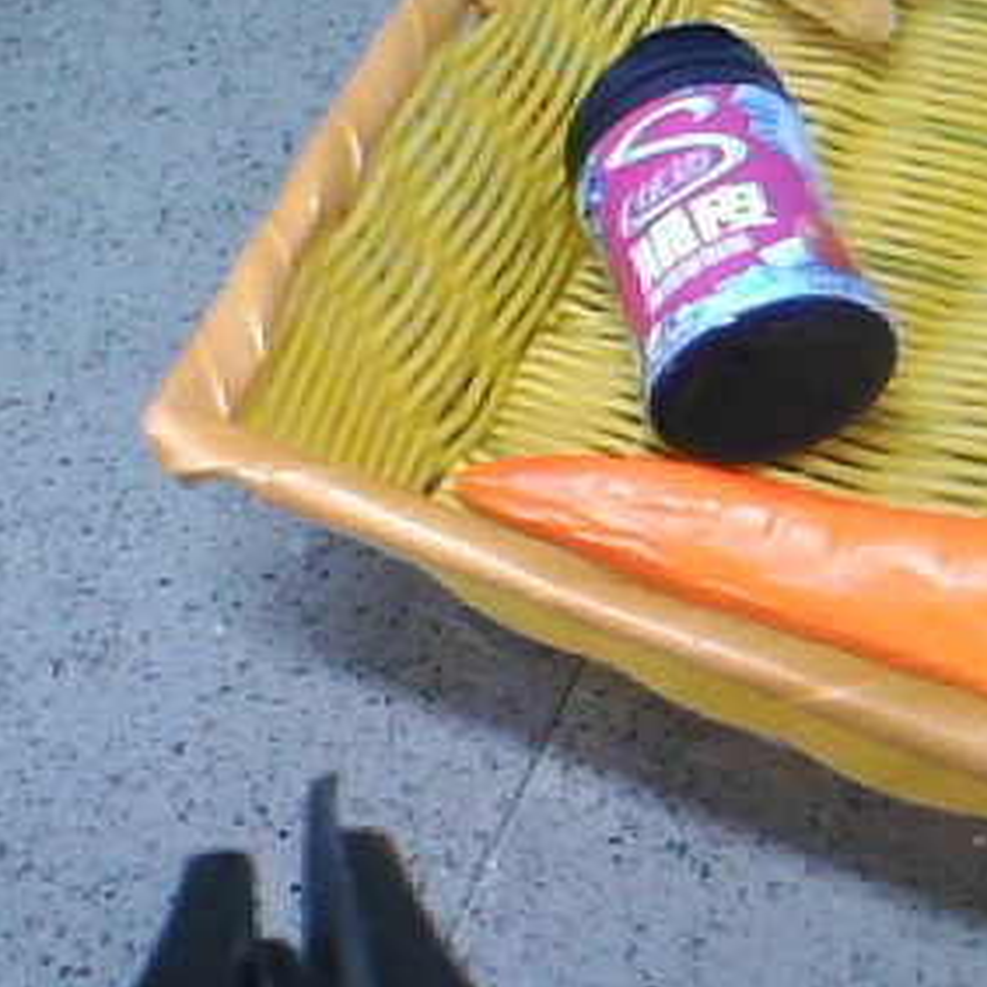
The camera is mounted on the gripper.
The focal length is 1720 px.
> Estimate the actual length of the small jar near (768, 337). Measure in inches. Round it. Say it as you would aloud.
Four inches.
